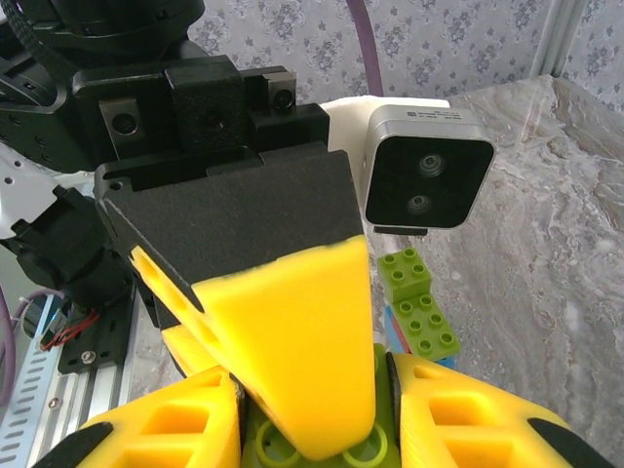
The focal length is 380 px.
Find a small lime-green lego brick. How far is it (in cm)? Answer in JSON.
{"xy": [404, 273], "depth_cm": 28.0}
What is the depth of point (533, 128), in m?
0.58
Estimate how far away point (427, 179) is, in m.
0.14
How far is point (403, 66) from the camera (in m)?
0.67
